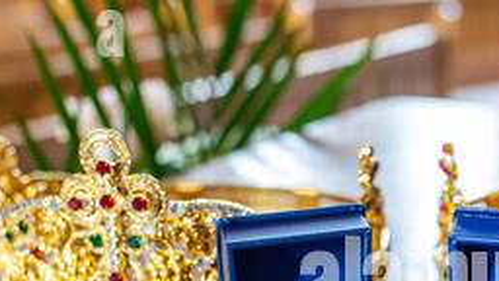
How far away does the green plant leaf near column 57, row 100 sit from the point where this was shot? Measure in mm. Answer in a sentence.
The green plant leaf near column 57, row 100 is at a depth of 853 mm.

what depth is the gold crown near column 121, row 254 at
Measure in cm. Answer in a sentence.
Along the camera's viewing axis, the gold crown near column 121, row 254 is 59.3 cm out.

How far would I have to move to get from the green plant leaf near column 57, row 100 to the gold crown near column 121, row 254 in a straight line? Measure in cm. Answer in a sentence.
The Euclidean distance from the green plant leaf near column 57, row 100 to the gold crown near column 121, row 254 measures 29.1 cm.

